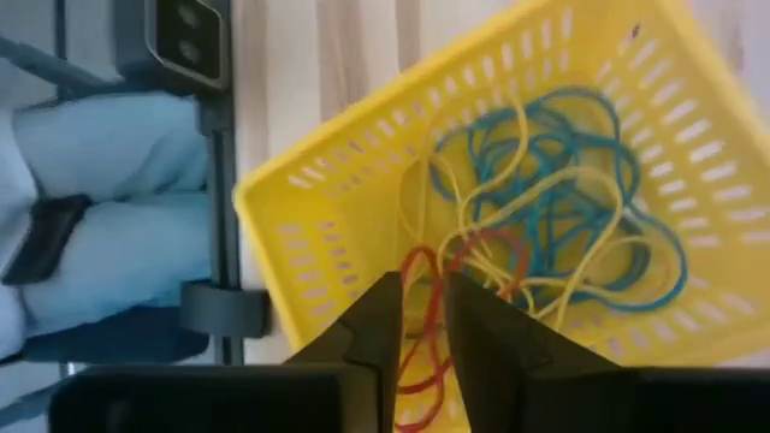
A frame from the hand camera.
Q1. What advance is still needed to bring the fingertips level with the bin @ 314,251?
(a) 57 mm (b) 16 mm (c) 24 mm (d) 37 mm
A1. a

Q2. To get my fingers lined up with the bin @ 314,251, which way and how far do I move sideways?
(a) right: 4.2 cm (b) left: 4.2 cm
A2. b

